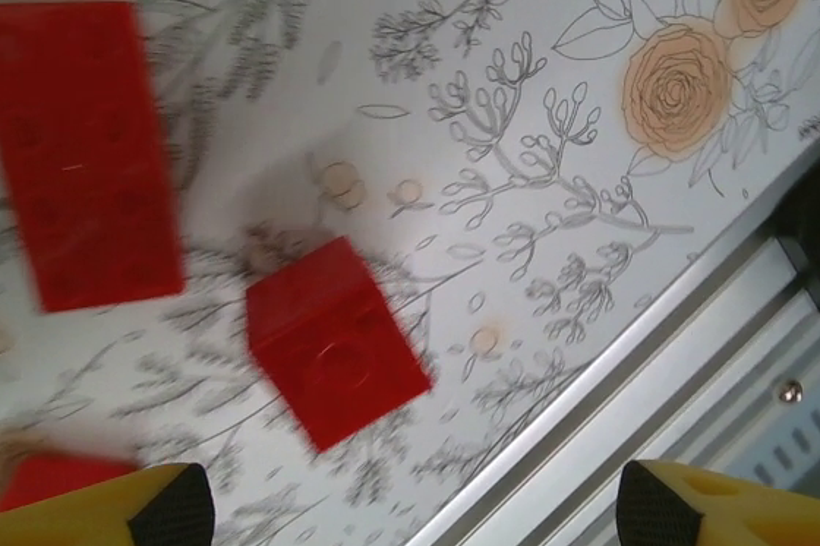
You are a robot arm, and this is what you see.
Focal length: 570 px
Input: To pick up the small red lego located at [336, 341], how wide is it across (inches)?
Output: 1.2 in
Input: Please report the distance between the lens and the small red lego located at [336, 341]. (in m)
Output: 0.123 m
